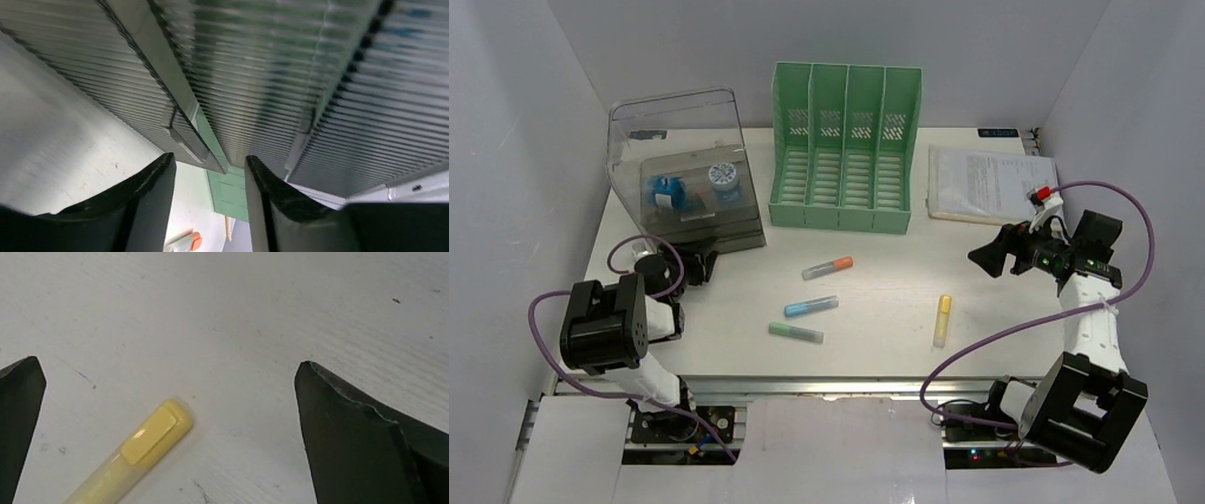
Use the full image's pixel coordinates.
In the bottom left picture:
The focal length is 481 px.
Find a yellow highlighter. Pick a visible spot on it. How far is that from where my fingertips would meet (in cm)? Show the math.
Where the fingertips would meet: at (168, 372), depth: about 14.9 cm
Yellow highlighter: at (120, 470), depth: about 29.7 cm
Ahead = object depth - fingertip depth = 29.7 - 14.9 = 14.8 cm
Right of the fingertips: about -3.6 cm
Down from the fingertips: about 7.7 cm
Total distance = sqrt(ahead^2 + right^2 + down^2) = sqrt(14.8^2 + (-3.6)^2 + 7.7^2) = 17.1 cm
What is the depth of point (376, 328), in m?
0.279
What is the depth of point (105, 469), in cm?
30.3
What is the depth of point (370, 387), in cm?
27.3
